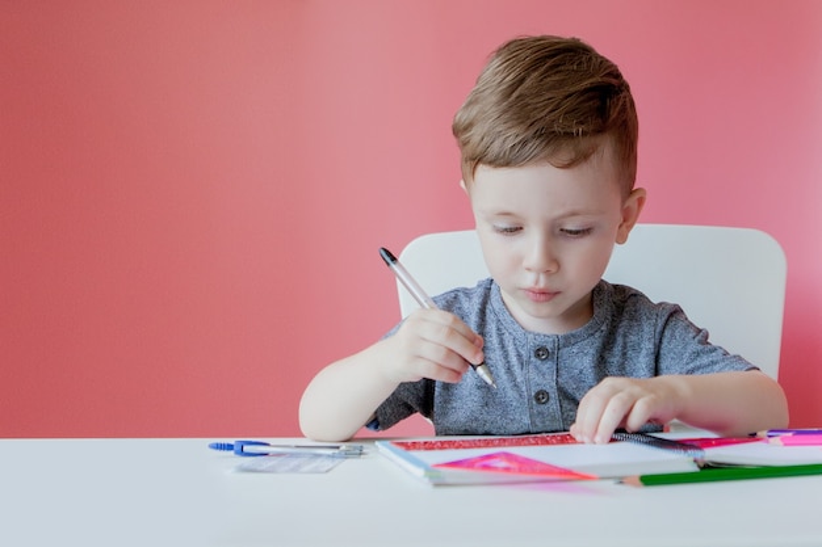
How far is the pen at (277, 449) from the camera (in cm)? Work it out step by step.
Edges: (208, 447), (363, 449)
Actual span across the line of sight ≈ 12.4 cm
Span in the image = √((363 − 208)² + (449 − 447)²) = 155 px
Focal length ≈ 980 px
Depth = focal length × actual span / span in the image = 980 × 12.4 / 155 = 78.4 cm
